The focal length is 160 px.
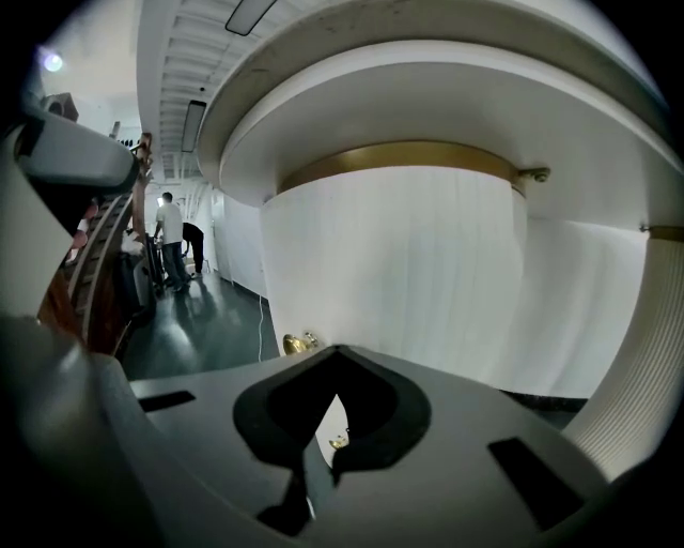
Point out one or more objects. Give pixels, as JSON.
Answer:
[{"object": "gold knob", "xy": [297, 343]}]

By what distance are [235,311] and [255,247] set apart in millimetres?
709

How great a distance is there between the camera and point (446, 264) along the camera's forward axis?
81mm

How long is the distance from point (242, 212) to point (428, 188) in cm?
211.0

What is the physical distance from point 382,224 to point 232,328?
61.30 inches

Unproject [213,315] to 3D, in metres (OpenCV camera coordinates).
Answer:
(-1.327, 0.487, 1.410)

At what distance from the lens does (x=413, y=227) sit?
86mm

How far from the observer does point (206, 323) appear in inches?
48.98

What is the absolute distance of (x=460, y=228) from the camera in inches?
2.94

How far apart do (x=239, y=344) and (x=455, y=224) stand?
134.8cm

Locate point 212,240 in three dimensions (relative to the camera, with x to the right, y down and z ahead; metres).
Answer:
(-2.956, -0.668, 3.154)

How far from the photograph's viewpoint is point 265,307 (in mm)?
1566

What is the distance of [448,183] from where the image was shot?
0.07 m

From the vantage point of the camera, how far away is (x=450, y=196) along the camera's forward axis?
0.07 m

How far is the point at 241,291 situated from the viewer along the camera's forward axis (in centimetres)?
209.1
